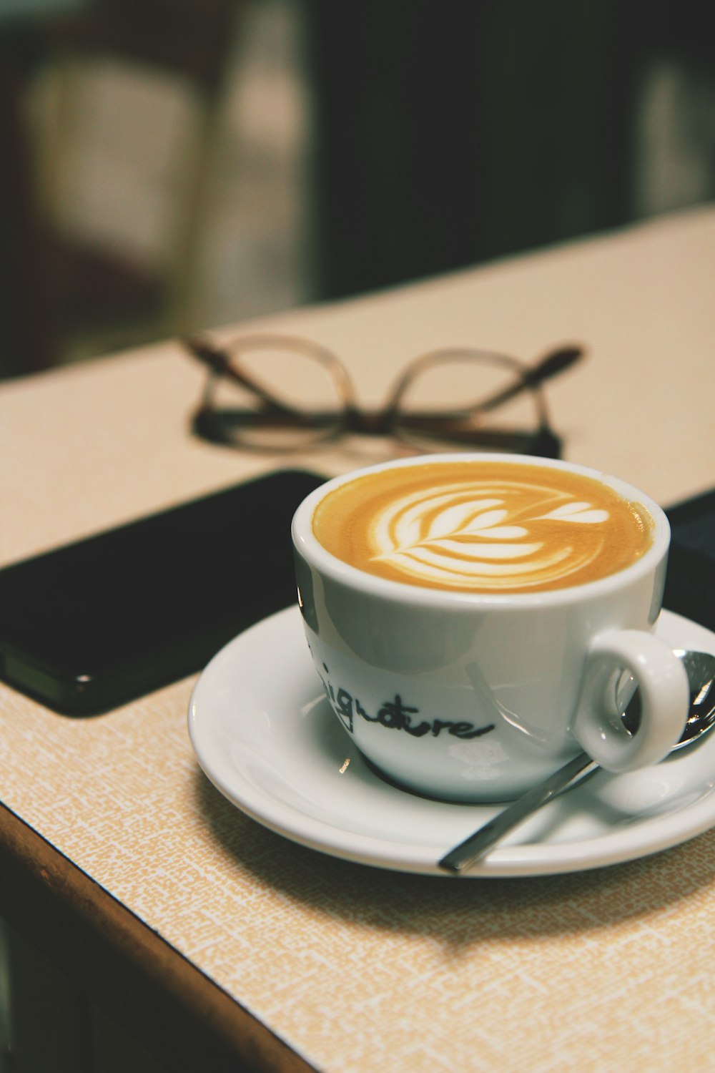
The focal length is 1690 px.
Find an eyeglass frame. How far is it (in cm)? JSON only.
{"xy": [390, 408], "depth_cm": 70.3}
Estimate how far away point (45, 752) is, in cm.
45.0
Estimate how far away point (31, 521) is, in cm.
60.4
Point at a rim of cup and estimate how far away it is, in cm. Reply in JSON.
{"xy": [462, 596], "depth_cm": 38.1}
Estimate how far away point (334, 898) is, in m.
0.388
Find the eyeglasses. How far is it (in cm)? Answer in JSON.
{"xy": [410, 412], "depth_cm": 72.5}
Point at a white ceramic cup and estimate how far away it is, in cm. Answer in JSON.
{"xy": [489, 663], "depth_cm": 38.5}
